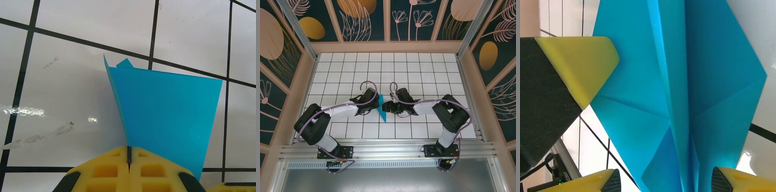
### Current distance from fingertips to the creased paper plane at <651, 83>?
2 inches

